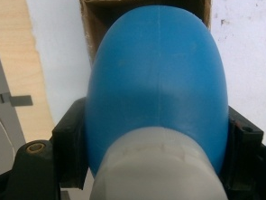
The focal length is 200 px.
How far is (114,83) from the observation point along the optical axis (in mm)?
73

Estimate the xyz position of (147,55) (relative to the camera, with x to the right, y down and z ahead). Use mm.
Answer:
(5, -17, 73)

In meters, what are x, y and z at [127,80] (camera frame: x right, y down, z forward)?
(-0.002, -0.007, 0.072)

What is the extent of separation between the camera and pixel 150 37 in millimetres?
76

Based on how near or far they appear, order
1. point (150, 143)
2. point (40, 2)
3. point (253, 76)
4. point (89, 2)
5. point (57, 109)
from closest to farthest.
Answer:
point (150, 143) → point (89, 2) → point (40, 2) → point (253, 76) → point (57, 109)

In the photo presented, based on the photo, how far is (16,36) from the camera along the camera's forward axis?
336mm

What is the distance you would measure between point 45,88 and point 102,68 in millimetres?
315

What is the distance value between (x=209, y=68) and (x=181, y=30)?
19mm

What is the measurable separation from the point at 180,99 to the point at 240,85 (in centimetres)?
31.7

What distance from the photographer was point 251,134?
7.2 centimetres

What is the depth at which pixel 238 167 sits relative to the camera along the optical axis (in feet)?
0.251

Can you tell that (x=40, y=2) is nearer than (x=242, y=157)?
No

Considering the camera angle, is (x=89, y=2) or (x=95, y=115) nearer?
(x=95, y=115)

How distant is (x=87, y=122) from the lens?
81 mm

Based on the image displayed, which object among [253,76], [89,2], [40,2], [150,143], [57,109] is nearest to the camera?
[150,143]

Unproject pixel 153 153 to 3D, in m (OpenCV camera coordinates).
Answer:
(0.006, 0.016, 0.058)

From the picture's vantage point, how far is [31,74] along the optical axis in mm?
360

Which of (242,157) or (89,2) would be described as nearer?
(242,157)

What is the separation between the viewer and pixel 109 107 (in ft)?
0.242

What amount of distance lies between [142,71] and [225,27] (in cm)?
29.3

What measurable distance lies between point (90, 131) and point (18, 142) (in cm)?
129.5

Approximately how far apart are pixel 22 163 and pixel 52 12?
30.8cm

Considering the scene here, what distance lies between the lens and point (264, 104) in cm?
34.9
